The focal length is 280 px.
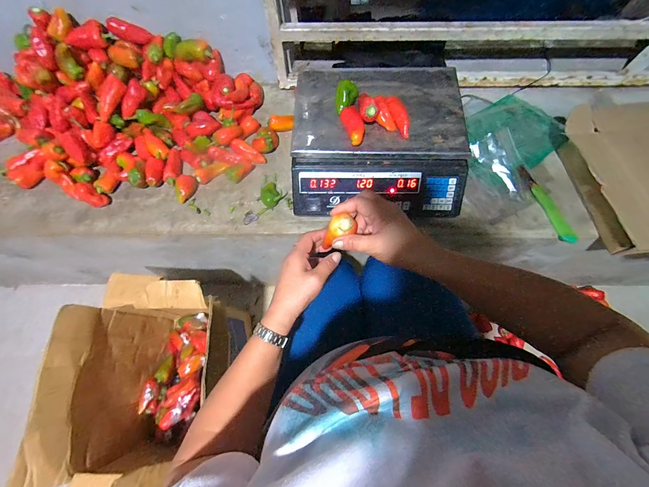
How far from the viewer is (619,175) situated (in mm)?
544

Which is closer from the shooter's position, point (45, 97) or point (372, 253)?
point (372, 253)

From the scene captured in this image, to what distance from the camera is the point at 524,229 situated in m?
0.585

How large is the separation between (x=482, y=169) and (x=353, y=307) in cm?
44.7

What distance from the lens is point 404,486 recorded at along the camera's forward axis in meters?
0.155

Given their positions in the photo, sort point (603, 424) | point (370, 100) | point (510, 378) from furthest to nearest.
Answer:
point (370, 100)
point (510, 378)
point (603, 424)

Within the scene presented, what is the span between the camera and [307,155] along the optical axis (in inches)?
20.72

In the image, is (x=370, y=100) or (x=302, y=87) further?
(x=302, y=87)

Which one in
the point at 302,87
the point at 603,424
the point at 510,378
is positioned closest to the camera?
the point at 603,424

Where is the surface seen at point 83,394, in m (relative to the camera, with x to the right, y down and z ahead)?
(-0.516, 0.323, 0.592)

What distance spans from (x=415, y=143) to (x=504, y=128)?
26.4cm

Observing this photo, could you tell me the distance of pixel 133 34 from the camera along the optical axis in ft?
1.985

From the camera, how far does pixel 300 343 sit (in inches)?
16.46

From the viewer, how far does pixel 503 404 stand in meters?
0.203

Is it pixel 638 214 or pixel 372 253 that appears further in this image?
pixel 638 214

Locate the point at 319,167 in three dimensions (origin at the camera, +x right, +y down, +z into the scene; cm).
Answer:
(-1.0, -14.7, 53.3)

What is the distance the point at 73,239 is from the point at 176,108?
0.385 m

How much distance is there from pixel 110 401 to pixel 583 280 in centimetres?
145.2

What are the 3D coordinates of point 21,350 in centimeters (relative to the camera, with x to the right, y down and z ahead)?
(-109.9, 38.7, 100.2)

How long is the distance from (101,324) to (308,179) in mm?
595

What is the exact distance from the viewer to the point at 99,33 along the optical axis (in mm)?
596

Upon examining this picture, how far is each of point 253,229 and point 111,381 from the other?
532 mm

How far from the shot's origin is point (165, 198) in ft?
2.027
